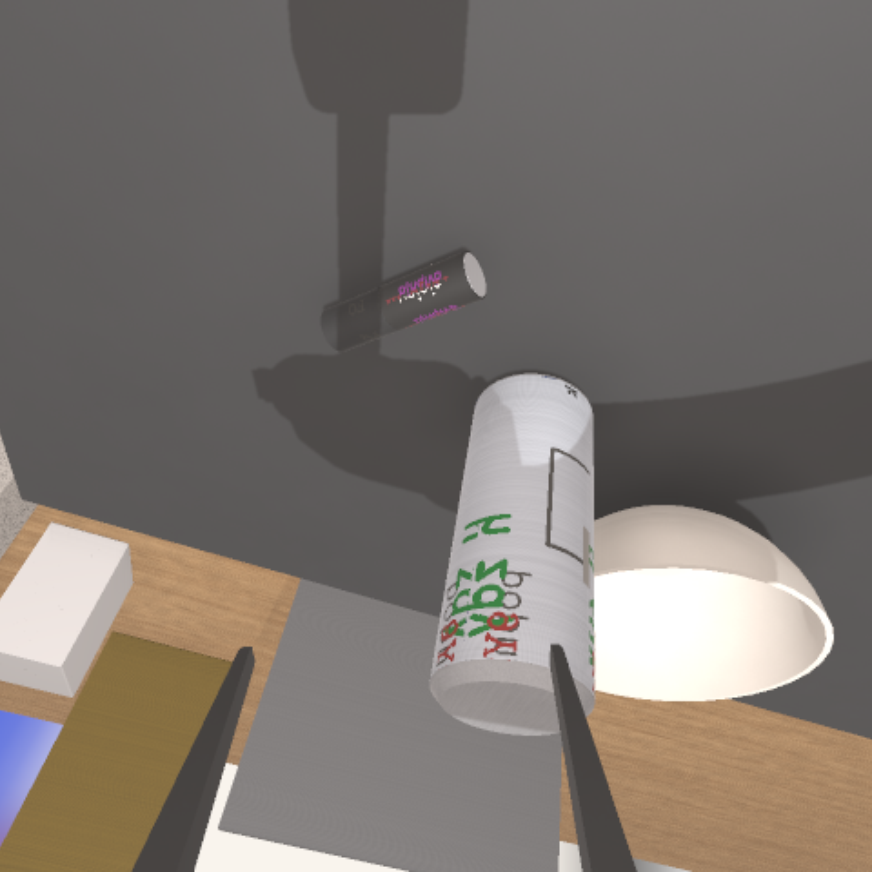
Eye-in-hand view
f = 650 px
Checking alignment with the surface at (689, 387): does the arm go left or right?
The surface at (689, 387) lies to the gripper's right.
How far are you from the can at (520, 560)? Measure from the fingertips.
From the fingertips, the distance to the can at (520, 560) comes to 7.8 cm.
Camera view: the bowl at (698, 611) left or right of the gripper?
The lateral correction needed for the bowl at (698, 611) is to the right.
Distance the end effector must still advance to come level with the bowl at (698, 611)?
The along-axis distance from the fingertips to the bowl at (698, 611) works out to 16.7 cm.
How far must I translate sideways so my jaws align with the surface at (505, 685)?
The TCP must translate sideways to align with the surface at (505, 685), by 2.7 cm to the right.
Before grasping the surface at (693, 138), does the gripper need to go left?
no
